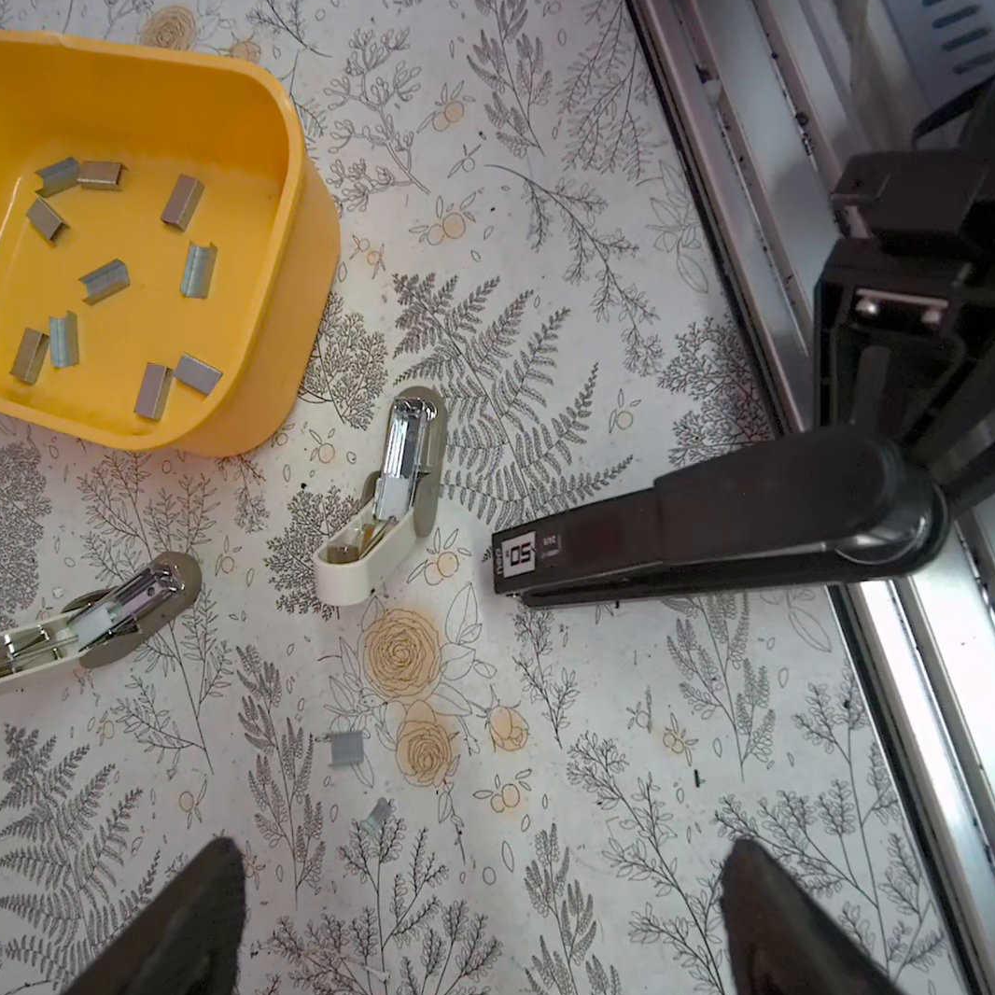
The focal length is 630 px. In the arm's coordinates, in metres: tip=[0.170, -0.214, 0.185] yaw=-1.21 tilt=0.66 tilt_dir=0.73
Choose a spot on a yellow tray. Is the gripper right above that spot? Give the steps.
Yellow tray: at (309, 255)
Where the gripper would land: (599, 703)
Error right in the picture: about -0.118 m
Error up in the picture: about 0.186 m
Picture right, in the arm's axes = (cos(yaw), sin(yaw)) = (cos(-1.21), sin(-1.21)) = (0.353, -0.936)
Picture up, in the arm's axes = (-sin(yaw), cos(yaw)) = (0.936, 0.353)
Move = error right * picture right + error up * picture up = -0.118 * (0.353, -0.936) + 0.186 * (0.936, 0.353) = (0.132, 0.176) m
Goal = tip + move = (0.170, -0.214) + (0.132, 0.176) = (0.302, -0.038) m
Length of the move = sqrt(0.132^2 + 0.176^2) = 0.220 m
Lined up (within 0.02 m)? 0.220 >= 0.02, so no
